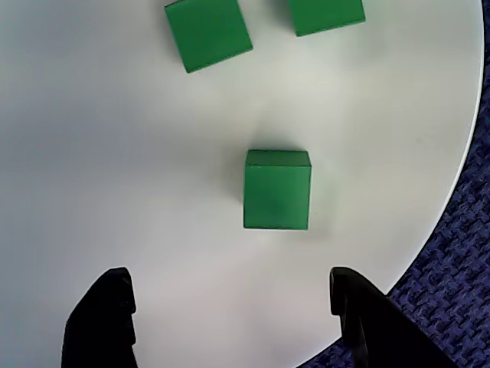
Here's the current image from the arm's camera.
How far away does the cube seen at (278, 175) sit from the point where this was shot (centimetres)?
12.8
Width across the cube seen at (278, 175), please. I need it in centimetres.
2.0
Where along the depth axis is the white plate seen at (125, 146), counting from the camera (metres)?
0.140
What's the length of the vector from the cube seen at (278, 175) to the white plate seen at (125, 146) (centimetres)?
5.6
